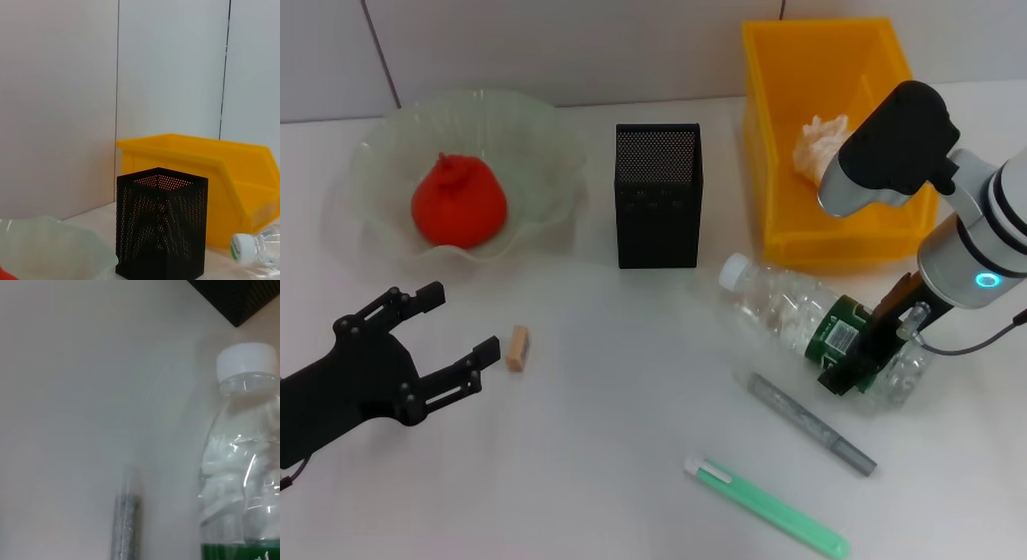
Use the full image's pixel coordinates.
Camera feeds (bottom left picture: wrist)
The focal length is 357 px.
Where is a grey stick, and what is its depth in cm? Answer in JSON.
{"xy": [125, 525], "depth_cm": 19.1}
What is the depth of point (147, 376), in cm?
22.0
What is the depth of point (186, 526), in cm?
19.4
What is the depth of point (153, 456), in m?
0.206
